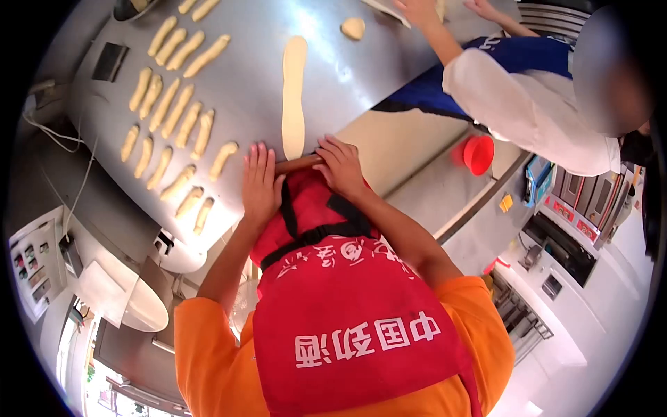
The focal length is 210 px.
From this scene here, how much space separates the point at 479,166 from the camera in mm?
1333

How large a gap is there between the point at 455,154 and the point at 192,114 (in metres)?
1.64

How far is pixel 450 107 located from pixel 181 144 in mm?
772

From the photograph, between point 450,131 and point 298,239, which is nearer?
point 298,239

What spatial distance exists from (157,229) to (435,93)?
3.187 ft

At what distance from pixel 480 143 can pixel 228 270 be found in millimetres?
1787

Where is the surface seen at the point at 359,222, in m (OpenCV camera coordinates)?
(0.057, 0.035, 0.466)

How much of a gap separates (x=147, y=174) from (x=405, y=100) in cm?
83.5

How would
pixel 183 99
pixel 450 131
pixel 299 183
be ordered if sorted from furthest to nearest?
pixel 450 131 > pixel 299 183 > pixel 183 99

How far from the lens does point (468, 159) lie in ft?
4.45

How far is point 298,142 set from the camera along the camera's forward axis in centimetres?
48.7

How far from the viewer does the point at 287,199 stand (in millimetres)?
504

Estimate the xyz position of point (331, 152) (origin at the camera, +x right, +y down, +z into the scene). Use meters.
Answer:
(-0.005, -0.126, 0.484)

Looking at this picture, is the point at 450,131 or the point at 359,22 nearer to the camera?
the point at 359,22

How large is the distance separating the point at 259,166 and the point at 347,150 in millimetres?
207

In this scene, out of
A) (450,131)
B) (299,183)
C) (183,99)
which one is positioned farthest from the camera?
(450,131)

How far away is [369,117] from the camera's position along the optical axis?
1.08 meters

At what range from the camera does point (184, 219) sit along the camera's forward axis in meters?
0.49

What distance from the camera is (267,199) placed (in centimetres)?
45.6

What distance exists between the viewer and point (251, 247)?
0.46 meters

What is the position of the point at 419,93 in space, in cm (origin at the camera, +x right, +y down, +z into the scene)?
(27.6, -36.2, 57.4)

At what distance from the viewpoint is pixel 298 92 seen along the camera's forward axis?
432 millimetres
